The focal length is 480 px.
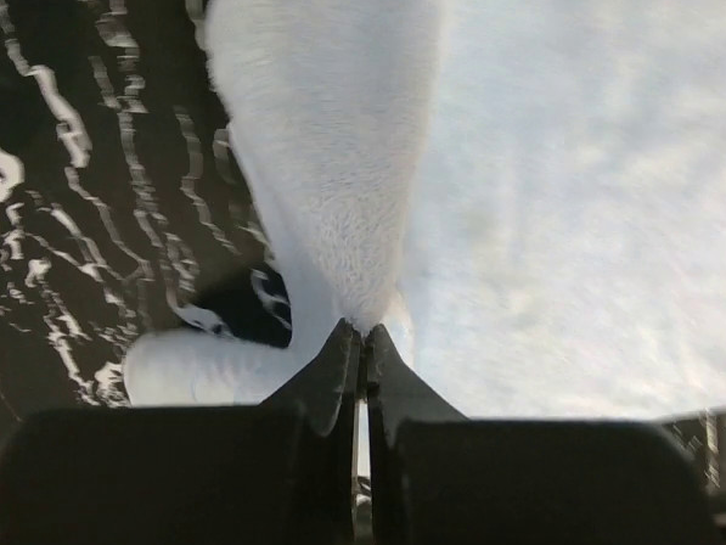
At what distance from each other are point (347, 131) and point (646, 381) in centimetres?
20.9

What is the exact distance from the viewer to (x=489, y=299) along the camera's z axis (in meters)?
0.25

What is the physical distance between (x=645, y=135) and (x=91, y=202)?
11.31 inches

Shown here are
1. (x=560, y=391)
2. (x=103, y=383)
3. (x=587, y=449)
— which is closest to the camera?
(x=587, y=449)

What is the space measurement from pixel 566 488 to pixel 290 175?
0.721 ft

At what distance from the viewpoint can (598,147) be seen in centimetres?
21.9

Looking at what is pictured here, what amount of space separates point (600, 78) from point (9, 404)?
40.8 centimetres

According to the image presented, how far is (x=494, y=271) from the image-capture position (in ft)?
0.81

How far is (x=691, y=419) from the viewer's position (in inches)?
10.18

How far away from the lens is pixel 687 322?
0.790 feet

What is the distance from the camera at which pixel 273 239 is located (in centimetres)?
25.5

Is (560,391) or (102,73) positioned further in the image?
(560,391)

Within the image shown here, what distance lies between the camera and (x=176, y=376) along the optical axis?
0.953ft

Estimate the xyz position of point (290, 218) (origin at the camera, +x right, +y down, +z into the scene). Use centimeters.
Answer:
(-3.7, -2.7, 24.0)

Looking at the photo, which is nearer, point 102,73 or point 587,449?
point 587,449

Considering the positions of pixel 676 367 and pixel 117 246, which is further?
pixel 117 246

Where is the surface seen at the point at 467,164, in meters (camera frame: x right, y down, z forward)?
(0.051, -0.052, 0.230)

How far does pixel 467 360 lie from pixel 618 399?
87 mm

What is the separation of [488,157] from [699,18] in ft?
0.34

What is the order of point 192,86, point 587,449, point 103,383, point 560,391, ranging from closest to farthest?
1. point 587,449
2. point 192,86
3. point 560,391
4. point 103,383

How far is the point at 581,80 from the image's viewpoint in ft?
0.69

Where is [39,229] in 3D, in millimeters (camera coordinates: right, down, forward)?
(-188, -25, 276)

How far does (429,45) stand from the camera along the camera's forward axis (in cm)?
21.4
